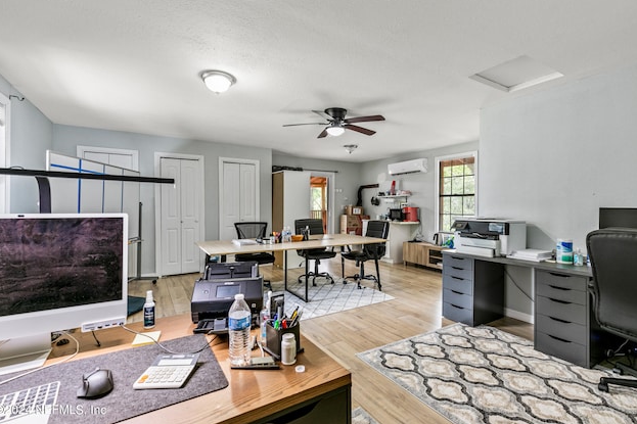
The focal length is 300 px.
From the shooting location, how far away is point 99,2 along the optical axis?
5.84ft

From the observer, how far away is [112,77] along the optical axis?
9.14ft

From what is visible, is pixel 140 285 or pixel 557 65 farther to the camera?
pixel 140 285

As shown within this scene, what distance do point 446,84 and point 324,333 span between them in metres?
2.72

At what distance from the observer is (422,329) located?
3.01 meters

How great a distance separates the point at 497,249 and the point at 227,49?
303cm

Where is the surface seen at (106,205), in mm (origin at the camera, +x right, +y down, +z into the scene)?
(-2881, -85, 4085)

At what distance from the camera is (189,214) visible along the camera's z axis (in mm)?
5400

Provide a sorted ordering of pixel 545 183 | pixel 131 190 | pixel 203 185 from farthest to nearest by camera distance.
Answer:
pixel 203 185, pixel 131 190, pixel 545 183

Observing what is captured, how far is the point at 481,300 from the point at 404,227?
332 cm

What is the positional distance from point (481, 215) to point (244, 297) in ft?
10.9

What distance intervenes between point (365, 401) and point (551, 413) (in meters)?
1.10

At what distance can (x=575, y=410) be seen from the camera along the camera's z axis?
1.80m

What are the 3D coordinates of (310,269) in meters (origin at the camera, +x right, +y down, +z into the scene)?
(-0.16, 1.10, 5.76)

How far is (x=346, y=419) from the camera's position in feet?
3.19

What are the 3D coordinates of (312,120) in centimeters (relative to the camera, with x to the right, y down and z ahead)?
(-8, -127, 411)

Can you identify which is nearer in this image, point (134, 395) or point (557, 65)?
point (134, 395)

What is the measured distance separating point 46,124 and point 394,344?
17.0 feet

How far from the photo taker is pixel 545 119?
304 cm

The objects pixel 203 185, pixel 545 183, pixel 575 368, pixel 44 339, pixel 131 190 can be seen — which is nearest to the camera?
pixel 44 339

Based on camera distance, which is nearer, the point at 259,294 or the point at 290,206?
the point at 259,294

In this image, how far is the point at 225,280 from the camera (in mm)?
1421

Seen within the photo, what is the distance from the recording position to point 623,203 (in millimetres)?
2539
